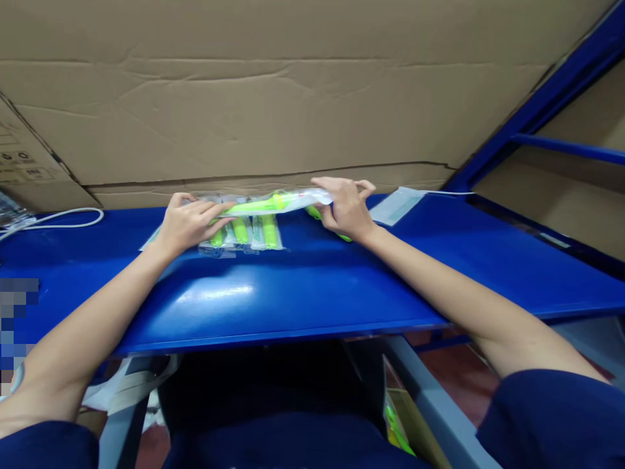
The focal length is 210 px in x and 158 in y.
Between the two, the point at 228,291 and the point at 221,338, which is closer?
the point at 221,338

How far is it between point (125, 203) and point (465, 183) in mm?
866

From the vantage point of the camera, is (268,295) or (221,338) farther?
(268,295)

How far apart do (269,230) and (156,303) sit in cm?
24.5

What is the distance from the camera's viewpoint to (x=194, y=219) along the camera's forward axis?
247 millimetres

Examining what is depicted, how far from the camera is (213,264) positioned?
1.065 ft

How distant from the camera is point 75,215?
338 millimetres

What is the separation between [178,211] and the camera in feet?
0.814

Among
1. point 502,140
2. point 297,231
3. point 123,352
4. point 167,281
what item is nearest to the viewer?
point 123,352

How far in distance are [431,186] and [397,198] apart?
0.137 m

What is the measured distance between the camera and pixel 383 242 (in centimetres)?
35.8

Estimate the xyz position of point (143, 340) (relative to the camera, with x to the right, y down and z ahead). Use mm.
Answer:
(-206, 176, 206)

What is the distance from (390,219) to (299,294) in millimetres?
316

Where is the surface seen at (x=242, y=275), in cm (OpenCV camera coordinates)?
(-11.3, 8.9, 31.9)

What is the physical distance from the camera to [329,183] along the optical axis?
0.307 metres

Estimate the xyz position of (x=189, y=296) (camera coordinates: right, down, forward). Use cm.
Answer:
(-17.8, 12.2, 26.8)

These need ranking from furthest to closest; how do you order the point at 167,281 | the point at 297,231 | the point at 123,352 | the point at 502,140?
the point at 502,140 > the point at 297,231 > the point at 167,281 > the point at 123,352

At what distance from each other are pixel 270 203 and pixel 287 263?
140mm

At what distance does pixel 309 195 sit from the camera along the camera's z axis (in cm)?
30.2

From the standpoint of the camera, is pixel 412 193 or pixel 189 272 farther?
pixel 412 193

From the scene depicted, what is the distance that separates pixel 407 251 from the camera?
1.151 ft

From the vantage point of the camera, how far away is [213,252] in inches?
13.03

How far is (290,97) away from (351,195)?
0.795 feet
